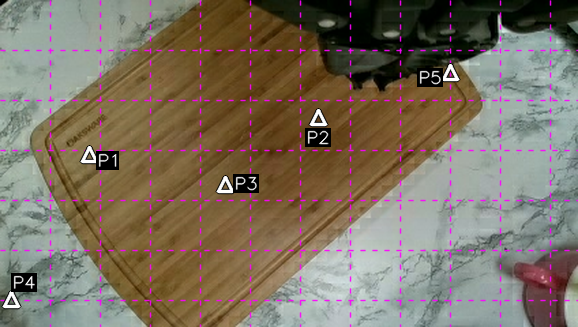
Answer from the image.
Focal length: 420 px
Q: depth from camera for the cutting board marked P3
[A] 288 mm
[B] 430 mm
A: B
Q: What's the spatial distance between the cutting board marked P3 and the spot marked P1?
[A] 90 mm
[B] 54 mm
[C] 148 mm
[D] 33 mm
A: C
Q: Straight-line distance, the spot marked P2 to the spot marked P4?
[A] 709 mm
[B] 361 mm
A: B
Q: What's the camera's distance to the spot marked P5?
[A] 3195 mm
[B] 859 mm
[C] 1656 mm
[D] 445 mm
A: D
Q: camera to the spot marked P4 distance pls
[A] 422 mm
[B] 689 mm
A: A
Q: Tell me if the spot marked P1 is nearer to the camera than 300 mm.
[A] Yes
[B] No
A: B
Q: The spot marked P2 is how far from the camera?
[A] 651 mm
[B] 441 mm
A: B
